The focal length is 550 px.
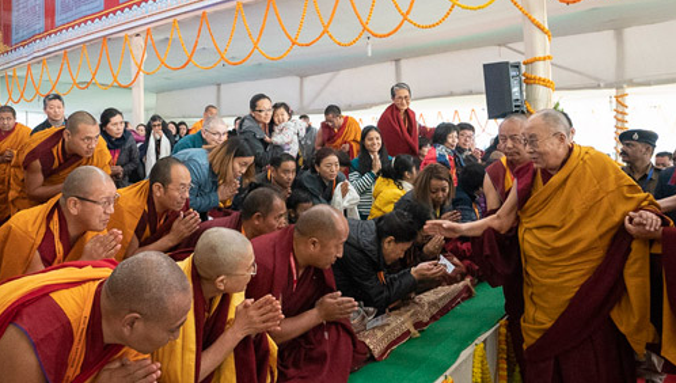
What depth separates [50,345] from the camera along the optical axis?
4.47 ft

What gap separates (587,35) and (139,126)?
793 cm

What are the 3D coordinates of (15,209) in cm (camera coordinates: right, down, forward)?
(-266, 15, 465)

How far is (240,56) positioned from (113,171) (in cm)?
750

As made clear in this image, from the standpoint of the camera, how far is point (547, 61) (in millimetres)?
4822

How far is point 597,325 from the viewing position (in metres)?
2.49

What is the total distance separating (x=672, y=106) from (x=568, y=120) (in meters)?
10.4

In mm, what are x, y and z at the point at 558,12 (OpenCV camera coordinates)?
(3605, -2916, 8983)

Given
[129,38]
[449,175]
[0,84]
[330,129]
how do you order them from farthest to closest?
[0,84], [129,38], [330,129], [449,175]

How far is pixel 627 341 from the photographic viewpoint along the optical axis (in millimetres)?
2559

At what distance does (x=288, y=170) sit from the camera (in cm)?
436

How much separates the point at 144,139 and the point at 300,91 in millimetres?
6729

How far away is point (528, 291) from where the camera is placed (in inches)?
109

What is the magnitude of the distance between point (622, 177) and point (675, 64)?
26.9 feet

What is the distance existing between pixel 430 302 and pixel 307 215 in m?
1.60

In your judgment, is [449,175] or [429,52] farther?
[429,52]

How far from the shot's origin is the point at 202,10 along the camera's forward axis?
7.10m

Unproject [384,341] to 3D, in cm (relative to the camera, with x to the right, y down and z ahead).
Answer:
(26, 84, 308)

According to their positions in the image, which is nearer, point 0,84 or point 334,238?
point 334,238

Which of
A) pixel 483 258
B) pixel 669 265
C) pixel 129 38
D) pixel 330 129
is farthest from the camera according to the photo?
pixel 129 38

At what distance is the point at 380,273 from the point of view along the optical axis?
3304 mm

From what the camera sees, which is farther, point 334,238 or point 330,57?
point 330,57

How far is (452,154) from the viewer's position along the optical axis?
6.25m
